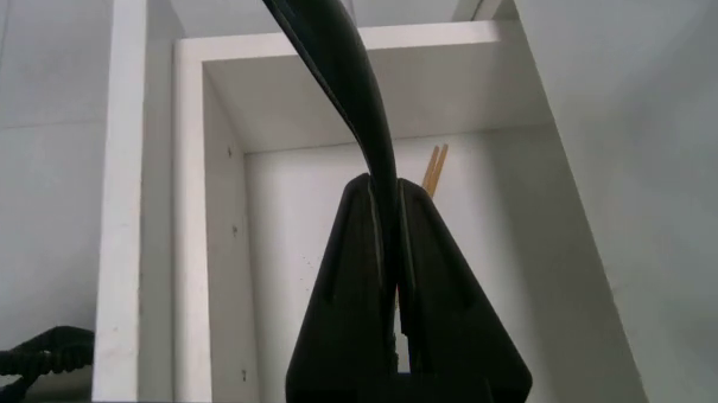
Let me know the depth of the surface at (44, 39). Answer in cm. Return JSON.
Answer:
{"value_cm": 79.1}
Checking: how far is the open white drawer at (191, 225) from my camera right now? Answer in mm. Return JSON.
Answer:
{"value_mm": 214}
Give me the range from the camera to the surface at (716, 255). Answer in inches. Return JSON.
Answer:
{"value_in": 4.7}
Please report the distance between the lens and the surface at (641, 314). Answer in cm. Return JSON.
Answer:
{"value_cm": 14.9}
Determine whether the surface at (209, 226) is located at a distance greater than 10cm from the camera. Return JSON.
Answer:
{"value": true}
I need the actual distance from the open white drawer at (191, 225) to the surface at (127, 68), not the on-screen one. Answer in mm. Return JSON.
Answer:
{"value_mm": 90}
